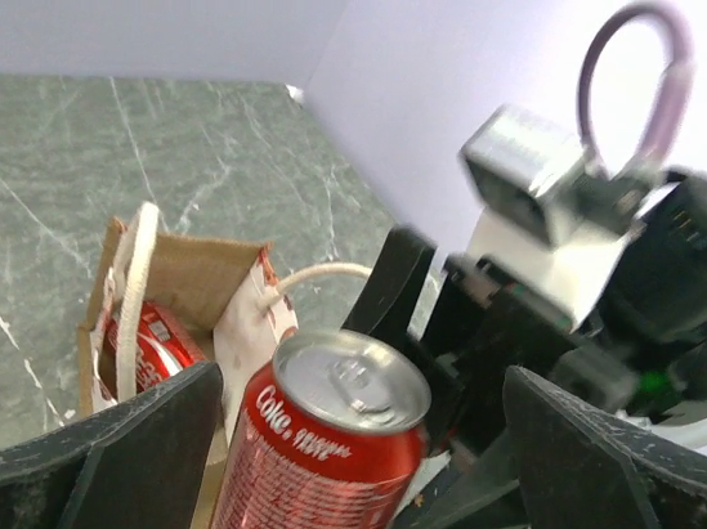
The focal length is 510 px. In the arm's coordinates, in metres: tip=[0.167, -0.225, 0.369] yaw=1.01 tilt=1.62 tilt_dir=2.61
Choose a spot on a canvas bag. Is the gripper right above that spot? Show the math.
Canvas bag: pixel (201, 276)
Going straight down, the gripper lands at: (353, 393)
Error right in the picture ≈ -0.040 m
Error up in the picture ≈ 0.249 m
Picture right, in the arm's axes = (cos(yaw), sin(yaw)) = (cos(1.01), sin(1.01)) = (0.532, 0.847)
Picture up, in the arm's axes = (-sin(yaw), cos(yaw)) = (-0.847, 0.532)
Move = error right × picture right + error up × picture up = -0.040 × (0.532, 0.847) + 0.249 × (-0.847, 0.532) = (-0.232, 0.099) m
Target = tip + move = (0.167, -0.225) + (-0.232, 0.099) = (-0.065, -0.126) m
Length of the move = √((-0.232)² + 0.099²) = 0.252 m
Lined up (within 0.02 m)? 0.252 ≥ 0.02, so no
